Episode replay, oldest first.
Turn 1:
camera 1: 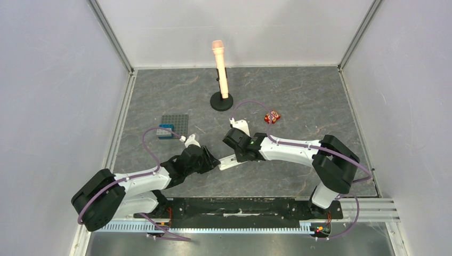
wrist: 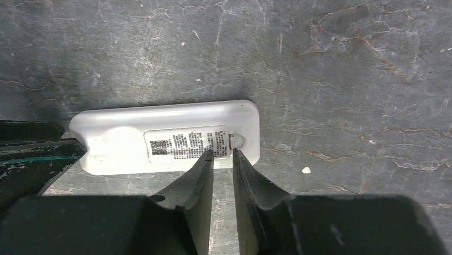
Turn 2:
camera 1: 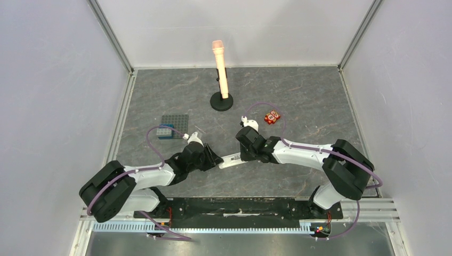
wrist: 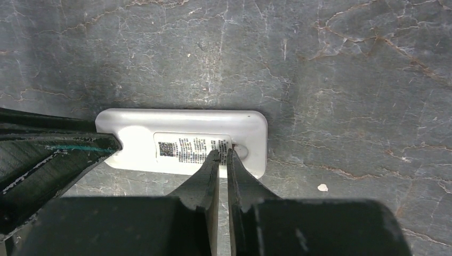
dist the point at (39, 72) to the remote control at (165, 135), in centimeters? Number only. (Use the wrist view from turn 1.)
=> 9.9
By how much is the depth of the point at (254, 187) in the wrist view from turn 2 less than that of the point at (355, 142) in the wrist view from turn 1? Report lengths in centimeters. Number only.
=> 9.3
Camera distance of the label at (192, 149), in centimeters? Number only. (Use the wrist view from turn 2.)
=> 16.0
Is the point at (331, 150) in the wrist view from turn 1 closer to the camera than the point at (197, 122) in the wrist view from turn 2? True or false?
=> False
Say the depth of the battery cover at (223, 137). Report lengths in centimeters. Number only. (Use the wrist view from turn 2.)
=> 15.2
